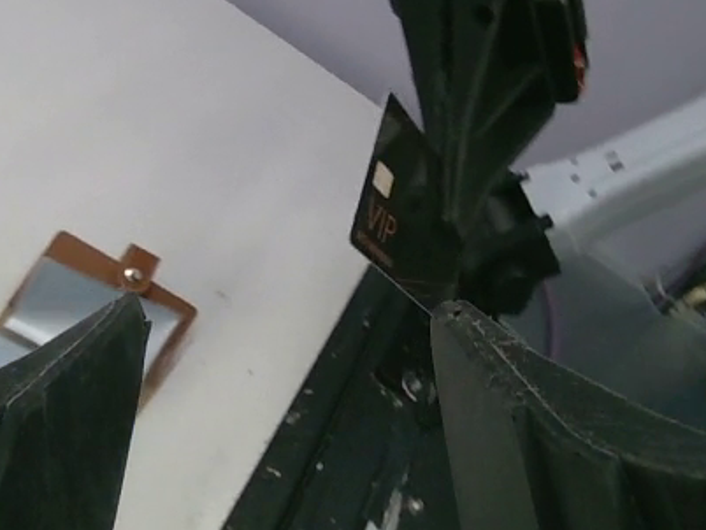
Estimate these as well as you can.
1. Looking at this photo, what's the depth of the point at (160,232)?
It's roughly 52.9 cm from the lens.
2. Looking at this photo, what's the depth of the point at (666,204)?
It's roughly 49.8 cm from the lens.
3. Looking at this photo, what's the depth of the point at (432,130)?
It's roughly 25.8 cm from the lens.
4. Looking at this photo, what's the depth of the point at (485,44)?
It's roughly 24.8 cm from the lens.
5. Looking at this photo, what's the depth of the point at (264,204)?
It's roughly 60.9 cm from the lens.
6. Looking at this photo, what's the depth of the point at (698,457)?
It's roughly 6.7 cm from the lens.
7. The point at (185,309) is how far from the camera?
About 43.6 cm from the camera.
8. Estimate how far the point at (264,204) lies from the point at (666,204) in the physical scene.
About 32.3 cm, straight-line.
